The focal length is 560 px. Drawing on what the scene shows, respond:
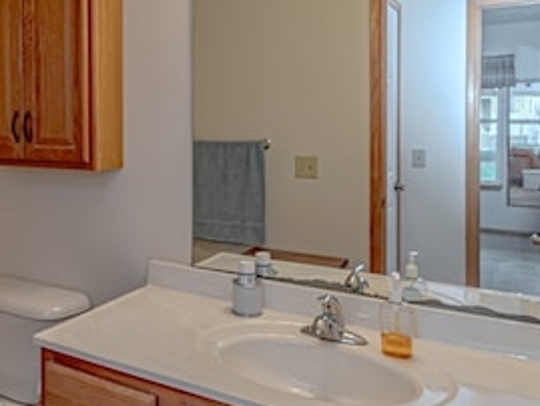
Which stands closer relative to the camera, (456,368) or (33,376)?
(456,368)

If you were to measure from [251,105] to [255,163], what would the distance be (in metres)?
0.18

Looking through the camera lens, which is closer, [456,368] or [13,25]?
[456,368]

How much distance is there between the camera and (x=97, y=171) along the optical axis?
184 centimetres

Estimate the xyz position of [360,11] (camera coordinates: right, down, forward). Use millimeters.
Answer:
(244, -542, 1625)

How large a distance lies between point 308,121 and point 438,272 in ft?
1.69

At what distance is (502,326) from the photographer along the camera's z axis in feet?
5.07

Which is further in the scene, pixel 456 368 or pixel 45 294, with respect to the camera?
pixel 45 294

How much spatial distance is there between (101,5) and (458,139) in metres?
1.11

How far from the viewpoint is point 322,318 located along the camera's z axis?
157 centimetres

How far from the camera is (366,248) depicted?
170 cm

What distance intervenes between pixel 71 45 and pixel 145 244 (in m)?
0.72

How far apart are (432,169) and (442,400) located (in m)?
0.61

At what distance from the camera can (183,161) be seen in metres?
1.83

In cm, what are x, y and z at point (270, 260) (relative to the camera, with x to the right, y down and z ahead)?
(-1, 16, 177)

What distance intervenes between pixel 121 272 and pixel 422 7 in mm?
1255

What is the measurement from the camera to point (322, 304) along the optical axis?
5.34ft

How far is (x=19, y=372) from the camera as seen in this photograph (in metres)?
1.96

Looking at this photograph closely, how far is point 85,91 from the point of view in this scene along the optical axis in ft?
5.61

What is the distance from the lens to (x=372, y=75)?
1.64m

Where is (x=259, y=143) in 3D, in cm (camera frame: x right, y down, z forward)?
(-4, -19, 178)
